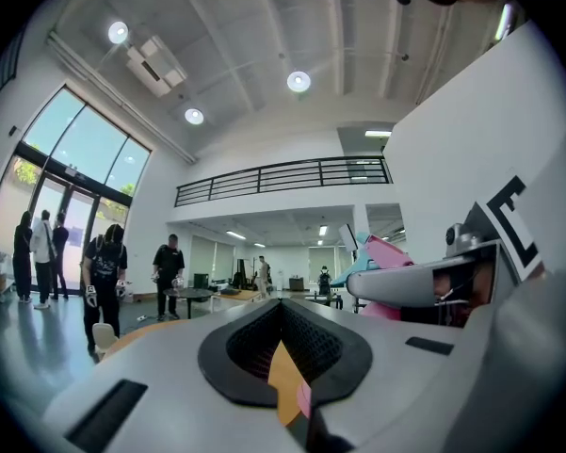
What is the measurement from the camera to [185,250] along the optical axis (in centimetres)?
392.0

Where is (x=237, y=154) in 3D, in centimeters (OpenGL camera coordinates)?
(-121.4, 194.7, -351.5)

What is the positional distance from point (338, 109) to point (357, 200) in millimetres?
2510

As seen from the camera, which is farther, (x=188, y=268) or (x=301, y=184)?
(x=188, y=268)

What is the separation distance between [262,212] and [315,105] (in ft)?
10.424

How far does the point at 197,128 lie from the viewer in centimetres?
358.7

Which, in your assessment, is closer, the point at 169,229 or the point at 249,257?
the point at 169,229

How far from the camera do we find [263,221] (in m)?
3.731

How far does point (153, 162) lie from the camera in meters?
2.840

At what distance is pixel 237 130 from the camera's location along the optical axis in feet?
11.303

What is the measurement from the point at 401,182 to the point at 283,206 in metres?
2.201

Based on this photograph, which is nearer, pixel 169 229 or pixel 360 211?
pixel 360 211

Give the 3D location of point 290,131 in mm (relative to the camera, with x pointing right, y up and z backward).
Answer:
(198, 2410, -3213)

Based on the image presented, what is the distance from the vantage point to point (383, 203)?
2240 millimetres

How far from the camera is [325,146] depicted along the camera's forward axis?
299.5cm

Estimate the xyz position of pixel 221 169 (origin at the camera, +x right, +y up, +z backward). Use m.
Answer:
(-1.635, 1.526, -3.491)

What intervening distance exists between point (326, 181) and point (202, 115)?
329.6 cm

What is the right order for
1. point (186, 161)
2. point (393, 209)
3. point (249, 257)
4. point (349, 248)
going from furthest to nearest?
1. point (249, 257)
2. point (186, 161)
3. point (393, 209)
4. point (349, 248)

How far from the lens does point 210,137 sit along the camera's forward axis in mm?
3671

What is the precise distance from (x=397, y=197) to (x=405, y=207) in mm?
286

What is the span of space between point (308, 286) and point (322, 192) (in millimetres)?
4343

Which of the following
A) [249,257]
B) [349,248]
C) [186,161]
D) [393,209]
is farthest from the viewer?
[249,257]

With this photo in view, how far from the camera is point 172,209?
3.359m
